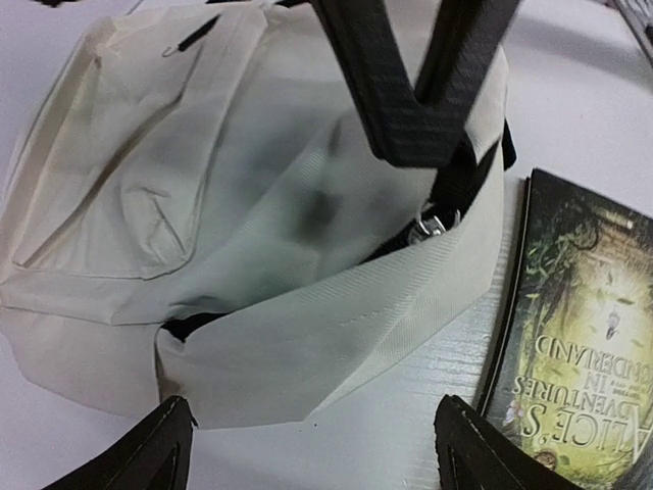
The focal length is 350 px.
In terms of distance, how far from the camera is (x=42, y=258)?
201 millimetres

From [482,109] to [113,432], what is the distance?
26.5 cm

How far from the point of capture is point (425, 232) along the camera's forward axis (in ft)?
0.328

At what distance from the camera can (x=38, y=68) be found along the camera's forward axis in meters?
0.313

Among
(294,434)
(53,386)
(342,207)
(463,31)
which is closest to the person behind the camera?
(463,31)

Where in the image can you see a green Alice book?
(582, 337)

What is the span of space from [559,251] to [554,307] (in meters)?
0.035

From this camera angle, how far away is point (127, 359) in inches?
6.91

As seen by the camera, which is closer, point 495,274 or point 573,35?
point 495,274

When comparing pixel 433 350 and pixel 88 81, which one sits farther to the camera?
pixel 88 81

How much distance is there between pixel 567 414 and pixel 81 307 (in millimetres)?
296

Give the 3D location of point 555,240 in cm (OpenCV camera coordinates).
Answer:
(14.3, 0.1, 17.5)

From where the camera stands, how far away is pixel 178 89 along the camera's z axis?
0.211 metres

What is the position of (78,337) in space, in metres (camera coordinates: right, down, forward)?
(-0.159, 0.065, 0.186)

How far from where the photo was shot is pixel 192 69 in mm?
215

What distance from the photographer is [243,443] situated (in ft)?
0.554

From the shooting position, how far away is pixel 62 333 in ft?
0.619

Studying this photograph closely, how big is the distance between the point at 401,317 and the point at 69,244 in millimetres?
221
